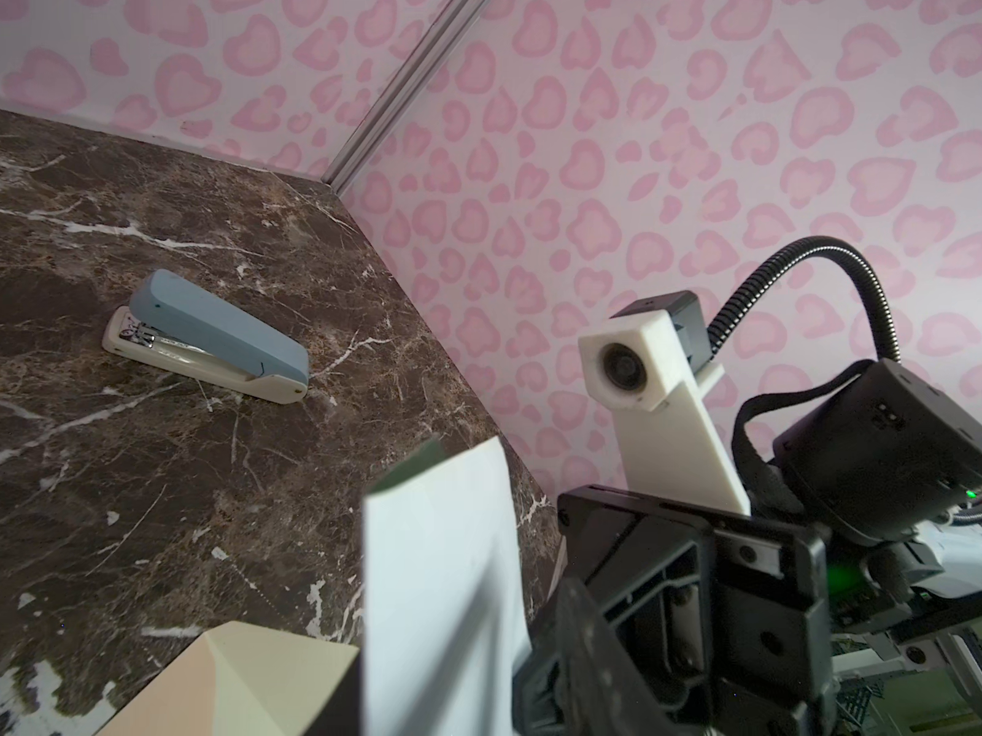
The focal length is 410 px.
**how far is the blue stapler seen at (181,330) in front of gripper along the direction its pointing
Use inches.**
9.4 inches

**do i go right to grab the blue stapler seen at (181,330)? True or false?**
false

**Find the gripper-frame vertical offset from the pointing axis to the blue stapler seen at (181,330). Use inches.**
down by 1.3 inches

